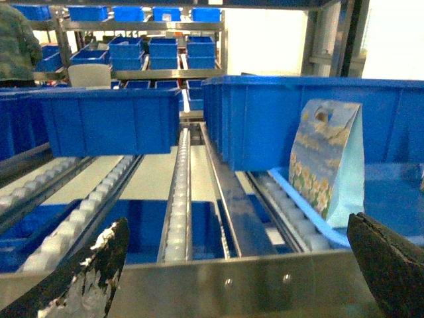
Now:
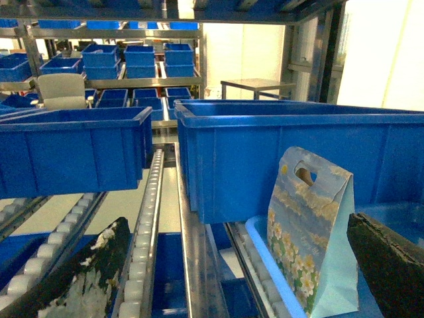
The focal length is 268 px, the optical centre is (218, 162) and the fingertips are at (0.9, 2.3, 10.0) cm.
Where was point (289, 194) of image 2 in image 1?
[309, 135]
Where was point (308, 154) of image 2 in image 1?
[326, 101]
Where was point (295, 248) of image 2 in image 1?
[313, 176]
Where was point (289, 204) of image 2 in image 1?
[309, 143]
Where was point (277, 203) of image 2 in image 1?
[299, 146]
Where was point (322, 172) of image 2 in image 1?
[337, 110]
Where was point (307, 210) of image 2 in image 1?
[323, 142]
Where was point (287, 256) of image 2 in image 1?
[306, 186]
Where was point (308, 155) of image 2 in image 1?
[326, 101]
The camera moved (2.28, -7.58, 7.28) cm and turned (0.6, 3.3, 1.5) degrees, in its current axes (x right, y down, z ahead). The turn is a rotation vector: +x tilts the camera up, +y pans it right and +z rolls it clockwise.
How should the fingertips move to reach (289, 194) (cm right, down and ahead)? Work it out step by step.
In image 1: (309, 135)
Lens distortion: small
Without the rotation = (309, 135) rotated by (-0.6, -3.3, -1.5) degrees = (291, 136)
Disparity in y = 136 − 194 = -58 px
Pixels from centre = 136 − 162 = -26 px
Depth = (focal length × move down − pixels from centre × move ahead) ÷ disparity = (268 × (-7.58) − (-26) × 7.28) ÷ (-58) = (-2031.44 − (-189.28)) ÷ (-58) = -1842.16 ÷ (-58) = 31.8 cm
Right of the camera = (x − centre x) × depth ÷ focal length = (289 − 218) × 31.8 ÷ 268 = 8.4 cm
Down from the camera = (y − centre y) × depth ÷ focal length = (194 − 162) × 31.8 ÷ 268 = 3.8 cm
Offset = (right, down, depth) − fingertips = (8.4, 3.8, 31.8) − (0.9, 2.3, 10.0) = (7.5, 1.5, 21.8) cm
Between the fingers? no
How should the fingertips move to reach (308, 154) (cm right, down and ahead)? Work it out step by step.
In image 1: (326, 101)
Lens distortion: small
Without the rotation = (326, 101) rotated by (-0.6, -3.3, -1.5) degrees = (307, 103)
Disparity in y = 103 − 154 = -51 px
Pixels from centre = 103 − 162 = -59 px
Depth = (focal length × move down − pixels from centre × move ahead) ÷ disparity = (268 × (-7.58) − (-59) × 7.28) ÷ (-51) = (-2031.44 − (-429.52)) ÷ (-51) = -1601.92 ÷ (-51) = 31.4 cm
Right of the camera = (x − centre x) × depth ÷ focal length = (308 − 218) × 31.4 ÷ 268 = 10.5 cm
Down from the camera = (y − centre y) × depth ÷ focal length = (154 − 162) × 31.4 ÷ 268 = -0.9 cm
Offset = (right, down, depth) − fingertips = (10.5, -0.9, 31.4) − (0.9, 2.3, 10.0) = (9.6, -3.2, 21.4) cm
Between the fingers? no
